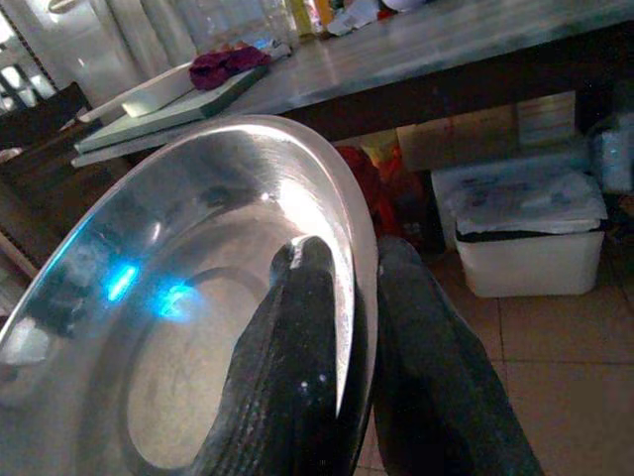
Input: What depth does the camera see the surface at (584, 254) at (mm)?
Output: ~868 millimeters
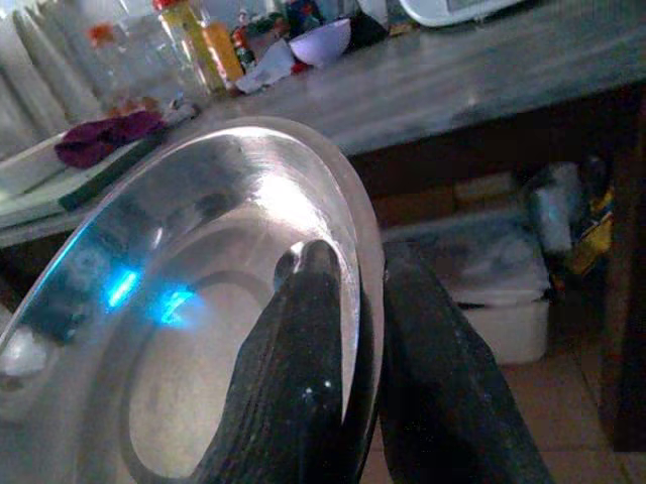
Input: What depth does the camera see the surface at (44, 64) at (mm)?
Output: ~1093 millimeters
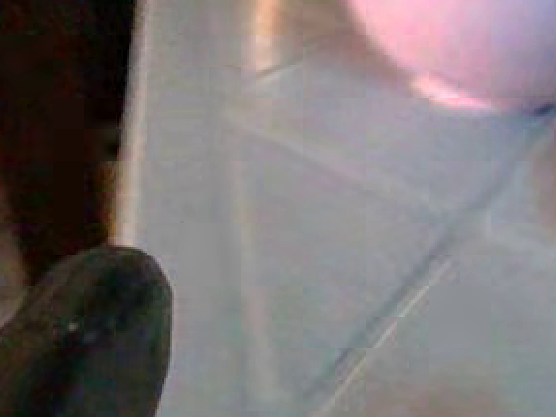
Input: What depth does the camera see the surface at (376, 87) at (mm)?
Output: ~311 millimeters
